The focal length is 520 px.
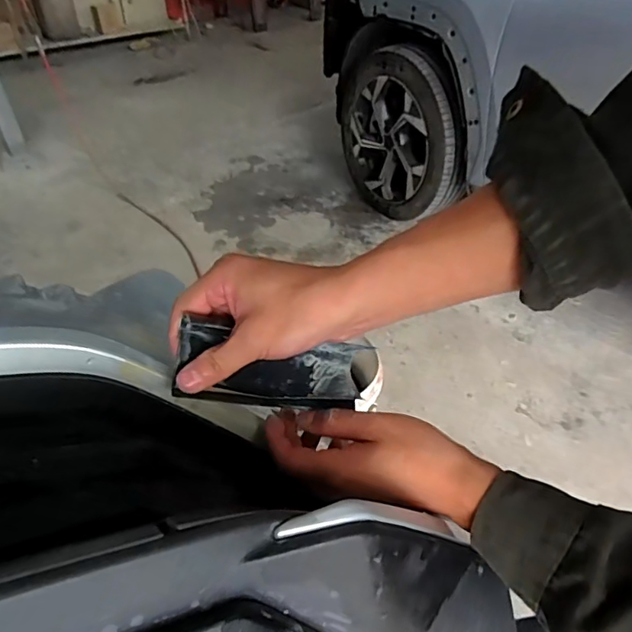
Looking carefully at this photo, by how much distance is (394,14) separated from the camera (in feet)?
6.767

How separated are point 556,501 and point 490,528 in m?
0.043

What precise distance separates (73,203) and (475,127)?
1.860 metres

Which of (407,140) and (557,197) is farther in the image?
(407,140)

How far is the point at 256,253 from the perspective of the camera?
2321mm

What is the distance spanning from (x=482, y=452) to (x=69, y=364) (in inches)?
55.91

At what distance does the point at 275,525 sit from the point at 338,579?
40mm

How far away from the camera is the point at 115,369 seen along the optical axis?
13.36 inches

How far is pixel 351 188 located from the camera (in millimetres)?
2735

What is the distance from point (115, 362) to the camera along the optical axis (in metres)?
0.338

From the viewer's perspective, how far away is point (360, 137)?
2.483 meters

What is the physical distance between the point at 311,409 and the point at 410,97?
2.053 meters

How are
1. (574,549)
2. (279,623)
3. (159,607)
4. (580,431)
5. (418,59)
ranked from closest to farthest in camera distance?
1. (159,607)
2. (279,623)
3. (574,549)
4. (580,431)
5. (418,59)

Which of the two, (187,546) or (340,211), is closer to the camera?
(187,546)

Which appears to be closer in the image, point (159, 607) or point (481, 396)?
point (159, 607)

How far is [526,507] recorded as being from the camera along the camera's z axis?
293 millimetres

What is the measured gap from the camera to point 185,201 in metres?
2.643

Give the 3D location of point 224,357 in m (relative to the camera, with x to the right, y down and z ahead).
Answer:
(-0.058, 0.028, 0.325)

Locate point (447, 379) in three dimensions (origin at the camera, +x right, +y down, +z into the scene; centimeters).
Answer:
(44.2, 22.3, 173.1)

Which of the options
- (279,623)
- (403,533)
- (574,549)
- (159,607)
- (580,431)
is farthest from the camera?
(580,431)

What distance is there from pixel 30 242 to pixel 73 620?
2.379m

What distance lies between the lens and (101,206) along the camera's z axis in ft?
8.349

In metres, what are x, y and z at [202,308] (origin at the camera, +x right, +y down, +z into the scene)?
(-0.075, -0.003, 0.343)
